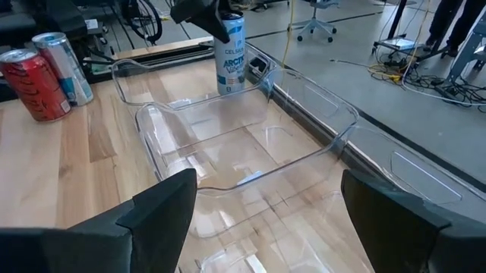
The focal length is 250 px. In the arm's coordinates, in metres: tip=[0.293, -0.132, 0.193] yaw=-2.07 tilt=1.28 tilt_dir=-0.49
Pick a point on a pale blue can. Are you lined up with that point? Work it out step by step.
Pale blue can: pixel (230, 52)
Where the gripper would land if lowered straight down: below the picture
Offset right in the picture ≈ -0.044 m
Offset up in the picture ≈ 0.377 m
Picture right, in the arm's axes = (cos(yaw), sin(yaw)) = (cos(-2.07), sin(-2.07)) = (-0.479, -0.878)
Picture up, in the arm's axes = (-sin(yaw), cos(yaw)) = (0.878, -0.479)
Move = offset right × picture right + offset up × picture up = -0.044 × (-0.479, -0.878) + 0.377 × (0.878, -0.479) = (0.352, -0.142) m
Target = tip + move = (0.293, -0.132) + (0.352, -0.142) = (0.645, -0.274) m
Length of the move = √(0.352² + (-0.142)²) = 0.380 m
Lined up (within 0.02 m)? 0.380 ≥ 0.02, so no
